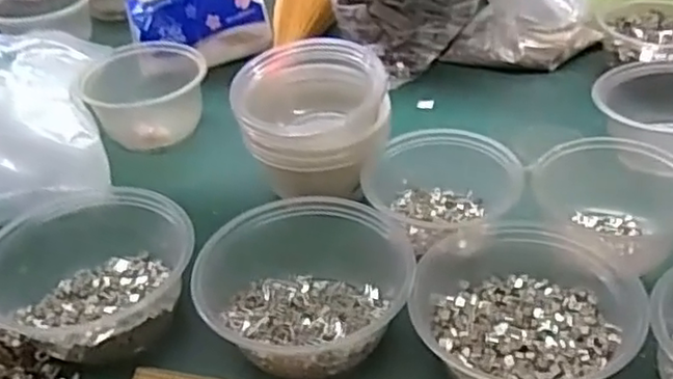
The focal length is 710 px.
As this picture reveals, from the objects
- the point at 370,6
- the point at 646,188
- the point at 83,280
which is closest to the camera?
the point at 83,280

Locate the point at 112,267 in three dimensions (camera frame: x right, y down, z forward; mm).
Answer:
(-162, 57, 518)

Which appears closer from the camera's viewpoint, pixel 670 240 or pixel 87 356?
pixel 87 356

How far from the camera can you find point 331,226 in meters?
0.659

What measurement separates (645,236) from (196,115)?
0.420m

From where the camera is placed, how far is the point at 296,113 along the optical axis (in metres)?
0.585

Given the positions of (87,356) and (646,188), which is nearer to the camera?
(87,356)

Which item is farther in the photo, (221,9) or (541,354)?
(221,9)

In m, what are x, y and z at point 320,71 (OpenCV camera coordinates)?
(-0.012, -0.095, 0.582)

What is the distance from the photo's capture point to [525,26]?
2.445ft

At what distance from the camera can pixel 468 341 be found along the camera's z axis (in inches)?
16.53

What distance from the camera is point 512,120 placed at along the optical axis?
26.28 inches

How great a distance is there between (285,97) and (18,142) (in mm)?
246

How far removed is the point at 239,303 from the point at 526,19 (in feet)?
1.466

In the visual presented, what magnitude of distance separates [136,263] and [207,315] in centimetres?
12.1

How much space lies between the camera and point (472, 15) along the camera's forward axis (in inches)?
29.23

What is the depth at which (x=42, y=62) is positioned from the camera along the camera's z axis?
0.702 m

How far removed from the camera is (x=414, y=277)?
1.392 feet

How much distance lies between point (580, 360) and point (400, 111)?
34.2cm

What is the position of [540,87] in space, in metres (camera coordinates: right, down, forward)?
(0.204, -0.101, 0.702)

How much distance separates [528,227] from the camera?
1.733 ft

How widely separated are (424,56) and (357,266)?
22.9 cm

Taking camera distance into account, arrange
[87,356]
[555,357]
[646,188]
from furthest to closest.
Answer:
[646,188] > [87,356] > [555,357]
